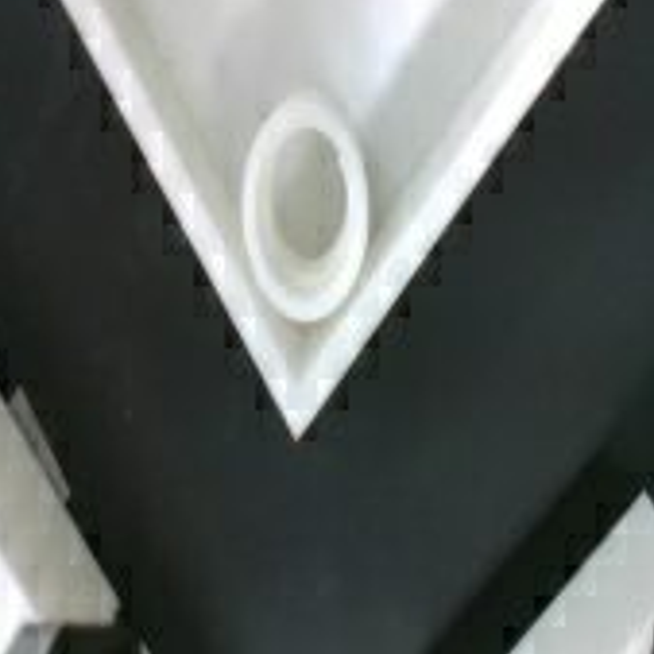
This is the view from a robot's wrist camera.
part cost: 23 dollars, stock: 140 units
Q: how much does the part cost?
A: the part costs 23 dollars.
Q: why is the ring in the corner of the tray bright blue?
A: it isn't blue, the ring in the corner is white.
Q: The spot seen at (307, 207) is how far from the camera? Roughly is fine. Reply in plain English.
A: Roughly 19 cm from the viewpoint.
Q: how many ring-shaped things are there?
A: just one
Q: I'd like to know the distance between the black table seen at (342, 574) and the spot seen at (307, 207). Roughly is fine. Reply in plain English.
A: roughly 7 cm
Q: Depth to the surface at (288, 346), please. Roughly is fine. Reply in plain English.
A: It's roughly 18 cm from the lens.
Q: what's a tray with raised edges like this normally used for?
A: it's normally used for holding small items together so they don't roll or slide away.
